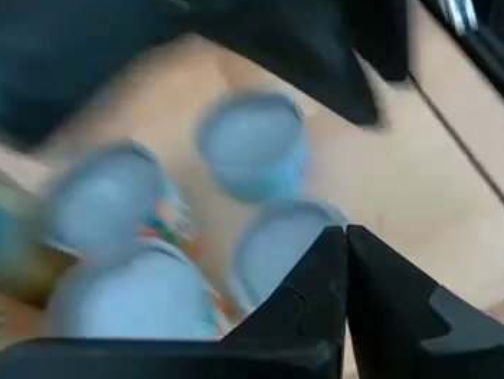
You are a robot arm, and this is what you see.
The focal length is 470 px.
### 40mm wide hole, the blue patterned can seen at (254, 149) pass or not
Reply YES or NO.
NO

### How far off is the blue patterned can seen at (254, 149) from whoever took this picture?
26.1cm

